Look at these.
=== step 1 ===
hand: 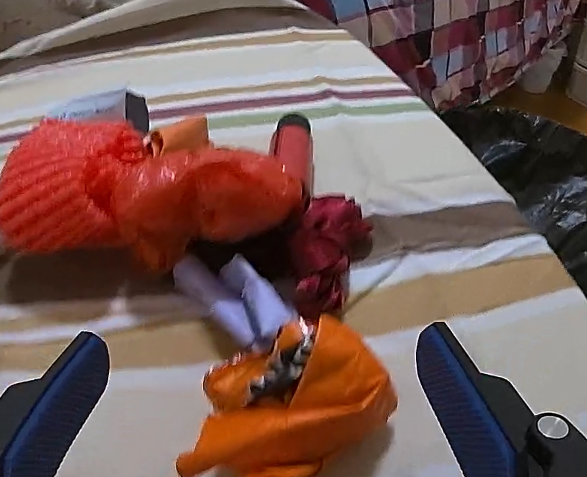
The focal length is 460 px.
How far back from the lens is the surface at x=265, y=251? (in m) About 0.18m.
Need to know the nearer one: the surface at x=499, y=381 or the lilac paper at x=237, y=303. The surface at x=499, y=381.
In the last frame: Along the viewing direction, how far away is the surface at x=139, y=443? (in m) About 0.14m.
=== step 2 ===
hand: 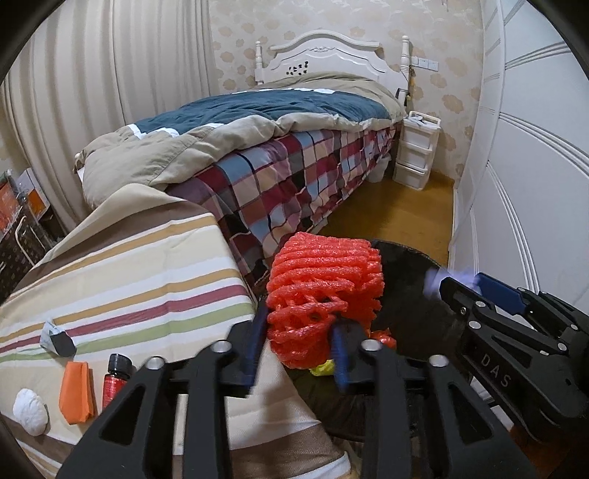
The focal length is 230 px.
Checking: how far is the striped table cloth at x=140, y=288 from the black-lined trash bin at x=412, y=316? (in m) About 0.34m.
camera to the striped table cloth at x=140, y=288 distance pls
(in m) About 0.18m.
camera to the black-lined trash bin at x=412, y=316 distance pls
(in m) About 0.29m.
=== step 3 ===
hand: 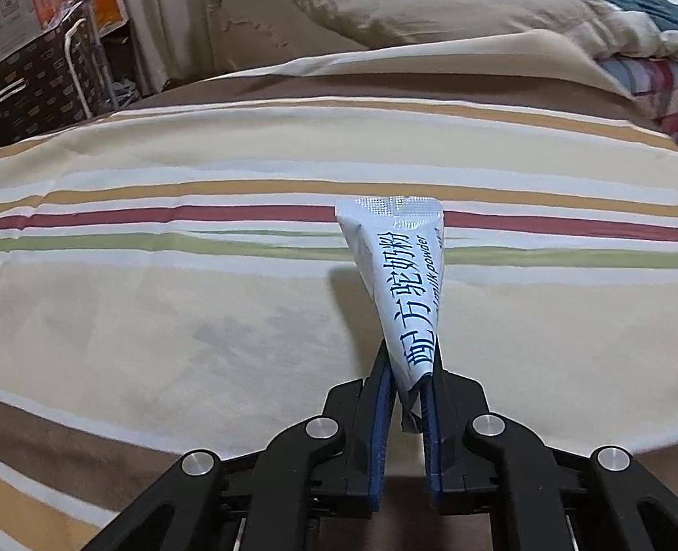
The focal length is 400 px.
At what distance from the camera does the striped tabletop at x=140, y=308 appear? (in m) About 0.17m.
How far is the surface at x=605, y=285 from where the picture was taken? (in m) About 0.16m.
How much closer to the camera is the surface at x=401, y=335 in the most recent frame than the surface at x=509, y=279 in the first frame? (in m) 0.09m.
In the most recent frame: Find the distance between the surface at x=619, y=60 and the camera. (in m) About 0.38m.
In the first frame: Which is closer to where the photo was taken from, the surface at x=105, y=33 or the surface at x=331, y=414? The surface at x=331, y=414.
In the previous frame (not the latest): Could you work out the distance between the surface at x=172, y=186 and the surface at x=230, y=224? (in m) About 0.16m.
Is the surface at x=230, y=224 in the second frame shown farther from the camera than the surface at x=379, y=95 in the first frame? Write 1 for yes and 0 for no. 1
